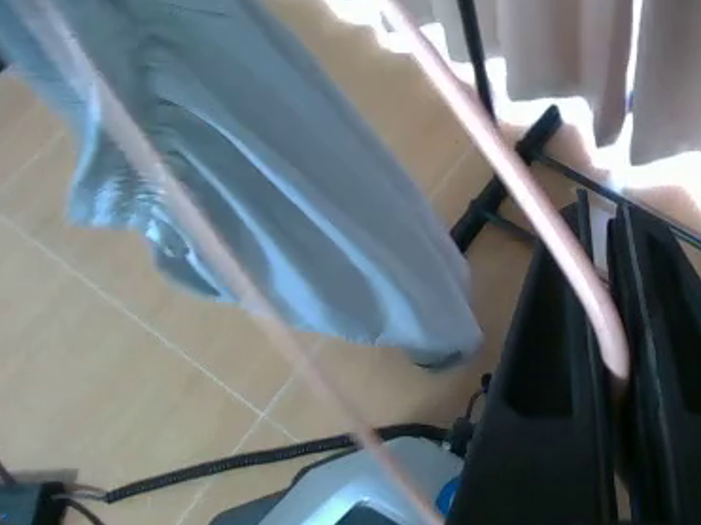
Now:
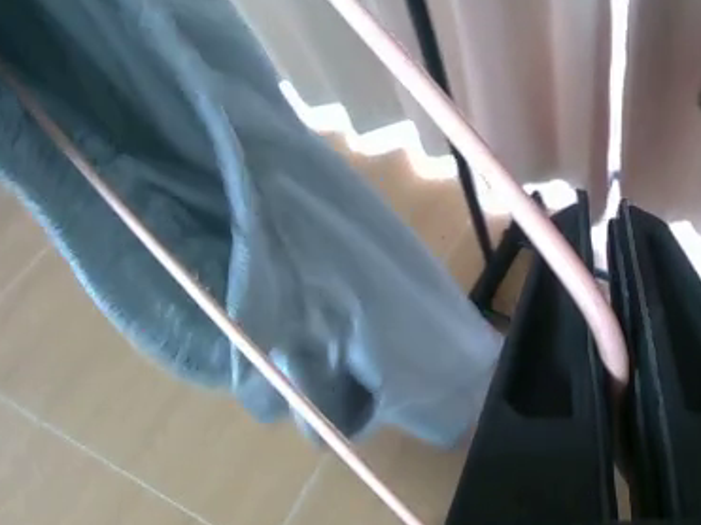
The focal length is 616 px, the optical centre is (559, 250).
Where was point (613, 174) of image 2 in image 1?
[629, 96]
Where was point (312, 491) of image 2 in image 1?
[312, 361]
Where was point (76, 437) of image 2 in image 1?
[101, 286]
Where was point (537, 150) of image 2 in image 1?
[559, 64]
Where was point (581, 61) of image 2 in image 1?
out of view
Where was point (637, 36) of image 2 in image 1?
out of view
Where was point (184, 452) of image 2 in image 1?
[198, 312]
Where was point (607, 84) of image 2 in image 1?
out of view
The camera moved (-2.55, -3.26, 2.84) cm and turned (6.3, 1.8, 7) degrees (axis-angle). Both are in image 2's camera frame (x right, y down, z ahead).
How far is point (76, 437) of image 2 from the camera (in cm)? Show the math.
Same point in image 1: (101, 286)
Lens distortion: too large to triangulate
Depth by eye ≈ 109.0 cm
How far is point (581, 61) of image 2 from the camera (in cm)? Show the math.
Same point in image 1: out of view, so can't triangulate
Depth by eye ≈ 83.8 cm
